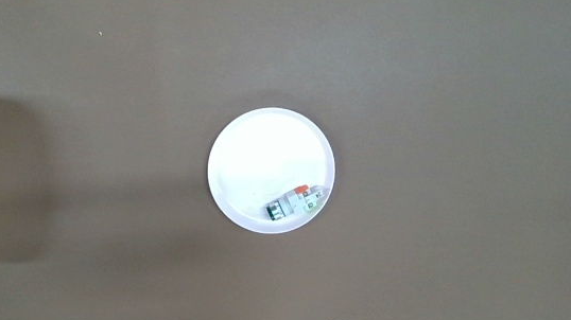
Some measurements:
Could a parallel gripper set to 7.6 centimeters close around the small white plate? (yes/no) no
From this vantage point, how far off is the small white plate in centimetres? 61.4
